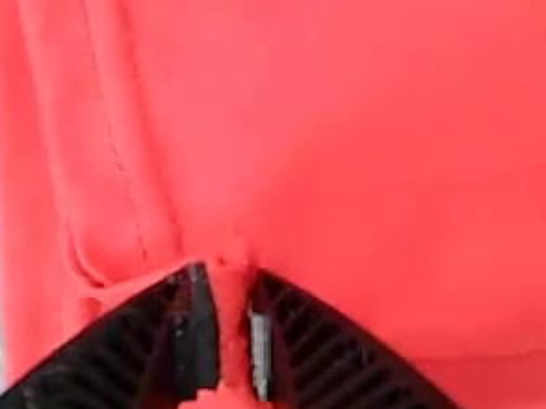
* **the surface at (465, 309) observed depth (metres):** 0.16
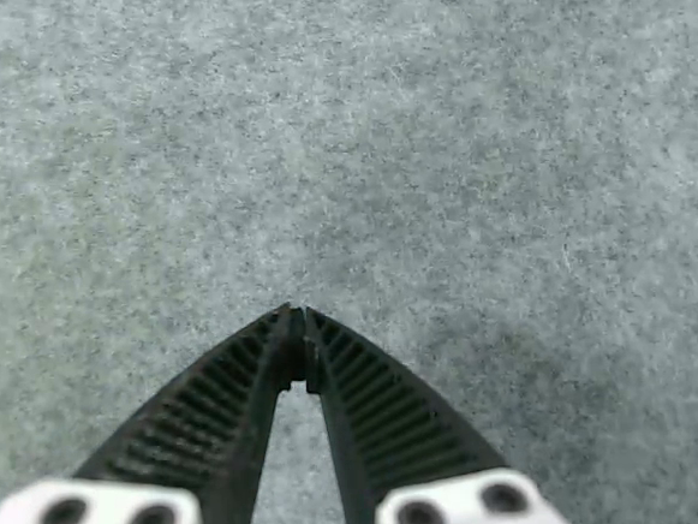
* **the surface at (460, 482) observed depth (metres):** 0.08
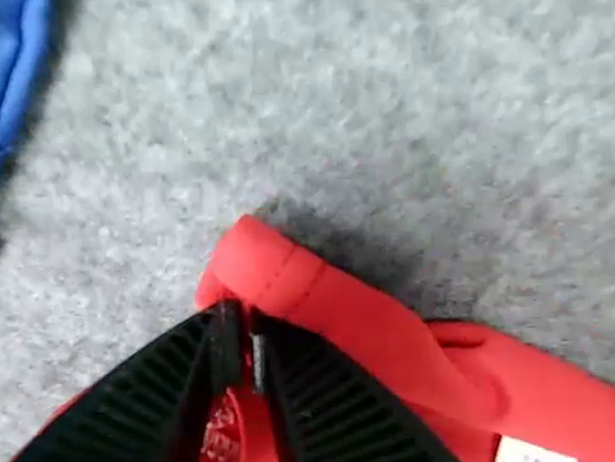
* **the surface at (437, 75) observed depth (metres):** 0.10
